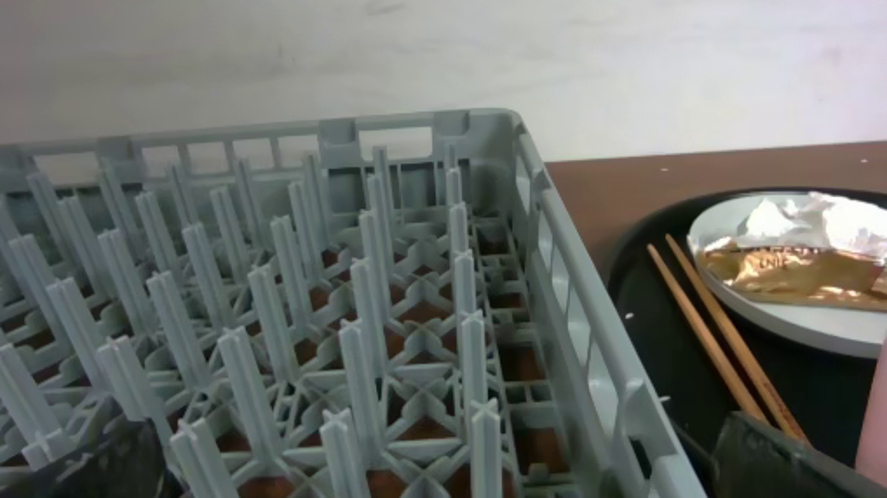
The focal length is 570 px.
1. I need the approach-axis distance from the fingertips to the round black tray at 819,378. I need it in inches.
7.2in
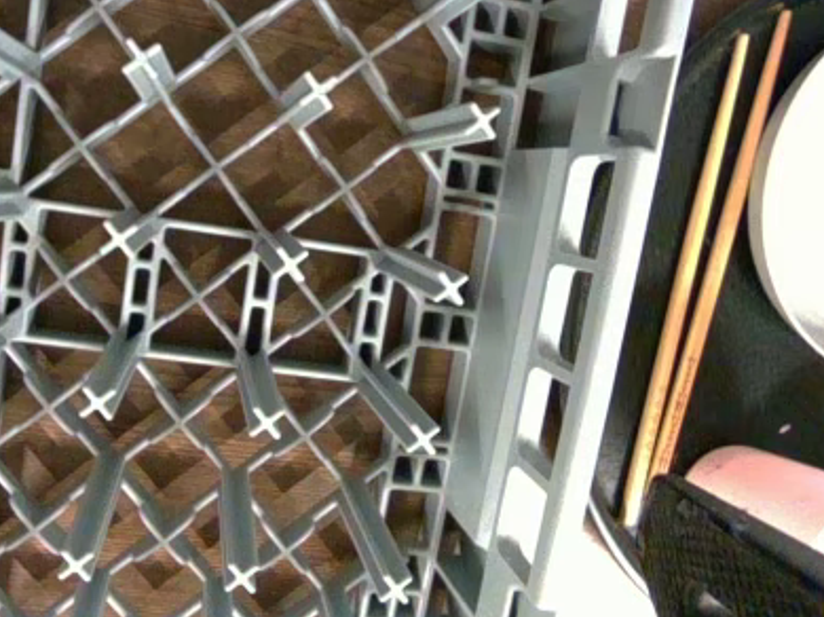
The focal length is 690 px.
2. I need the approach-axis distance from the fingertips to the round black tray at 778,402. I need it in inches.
8.5in
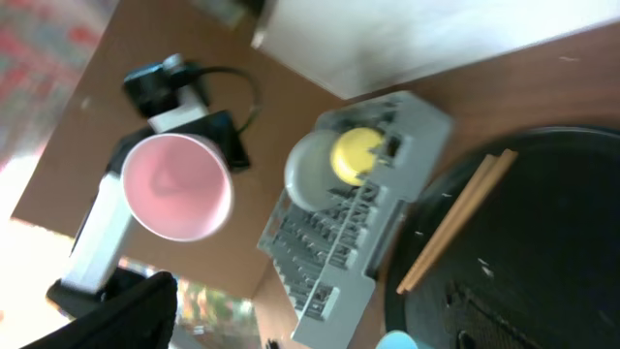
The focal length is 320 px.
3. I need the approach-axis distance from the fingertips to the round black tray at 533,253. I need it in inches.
7.7in
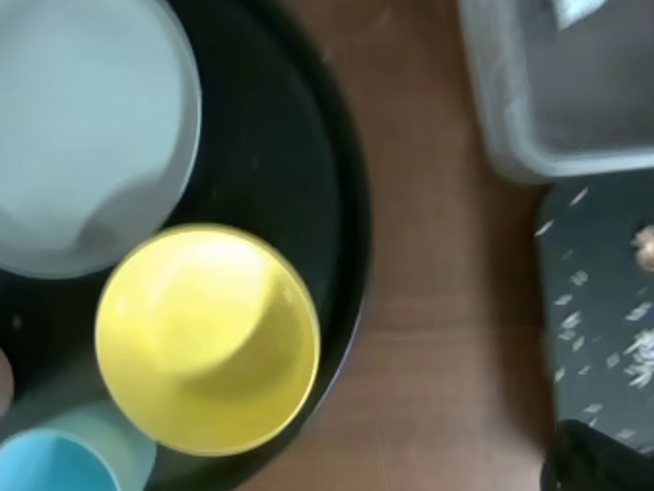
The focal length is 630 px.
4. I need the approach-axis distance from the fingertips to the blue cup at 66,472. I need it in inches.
7.8in
